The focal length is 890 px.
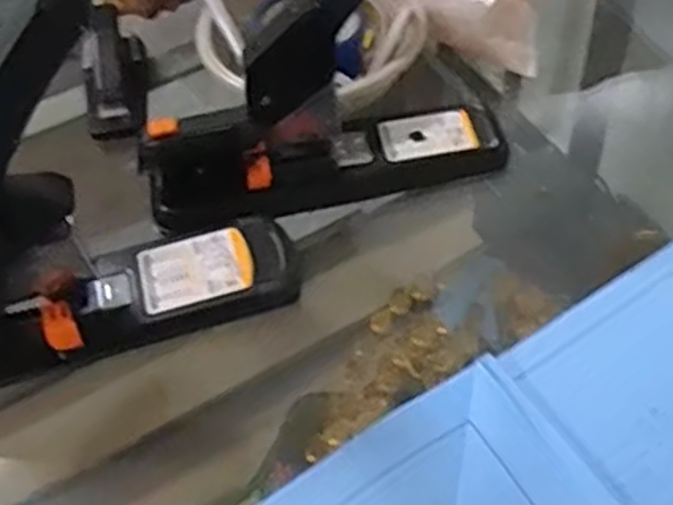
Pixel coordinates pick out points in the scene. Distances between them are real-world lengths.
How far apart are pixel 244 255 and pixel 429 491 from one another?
0.776 ft

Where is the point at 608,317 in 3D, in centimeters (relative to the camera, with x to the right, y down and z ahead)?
(18.9, 4.5, 61.9)

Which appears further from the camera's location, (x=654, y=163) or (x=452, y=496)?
(x=654, y=163)

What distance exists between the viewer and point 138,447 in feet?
4.672

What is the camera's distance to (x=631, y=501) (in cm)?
54.7

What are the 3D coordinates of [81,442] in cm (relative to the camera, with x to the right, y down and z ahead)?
(-47.7, 35.3, 171.7)

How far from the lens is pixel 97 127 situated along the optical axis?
798 millimetres

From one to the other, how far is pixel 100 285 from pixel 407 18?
0.339 meters

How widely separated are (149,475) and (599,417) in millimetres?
987

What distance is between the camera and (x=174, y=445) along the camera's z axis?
1.435 m

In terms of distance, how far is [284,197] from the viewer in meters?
0.734

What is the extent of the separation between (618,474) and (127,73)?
22.00 inches

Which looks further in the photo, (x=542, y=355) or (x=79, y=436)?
(x=79, y=436)

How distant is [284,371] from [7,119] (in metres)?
0.997

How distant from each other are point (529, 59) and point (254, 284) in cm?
33.7

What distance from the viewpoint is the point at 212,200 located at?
739 millimetres

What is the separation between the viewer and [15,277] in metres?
0.619

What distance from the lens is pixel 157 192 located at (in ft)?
2.436

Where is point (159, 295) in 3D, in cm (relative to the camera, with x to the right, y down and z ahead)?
(-13.1, 3.1, 66.7)

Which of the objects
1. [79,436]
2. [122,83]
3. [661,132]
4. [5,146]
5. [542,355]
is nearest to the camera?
[5,146]

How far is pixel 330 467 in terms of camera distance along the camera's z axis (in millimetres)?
560

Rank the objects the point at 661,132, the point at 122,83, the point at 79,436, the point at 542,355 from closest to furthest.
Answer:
1. the point at 542,355
2. the point at 122,83
3. the point at 661,132
4. the point at 79,436

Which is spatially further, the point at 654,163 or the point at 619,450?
the point at 654,163
